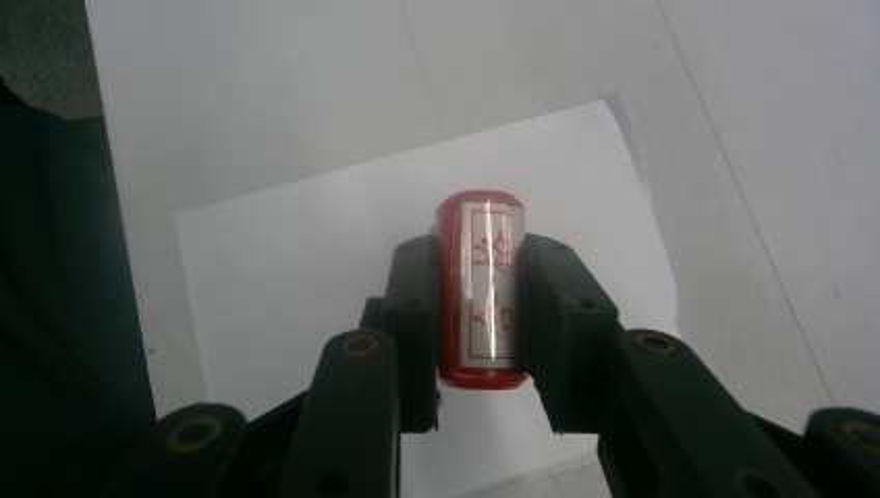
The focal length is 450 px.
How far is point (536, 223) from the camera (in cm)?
14.7
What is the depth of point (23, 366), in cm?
21.8
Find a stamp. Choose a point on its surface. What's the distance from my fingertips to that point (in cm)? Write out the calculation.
Where the fingertips would meet: at (474, 274), depth ≈ 11.2 cm
Stamp: at (480, 301), depth ≈ 9.4 cm
Ahead = object depth − fingertip depth = 9.4 − 11.2 = -1.8 cm
Right of the fingertips ≈ 0.0 cm
Down from the fingertips ≈ 0.5 cm
Straight-line distance = √(ahead² + right² + down²) = √((-1.8)² + 0.0² + 0.5²) = 1.9 cm
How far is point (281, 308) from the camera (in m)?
0.138
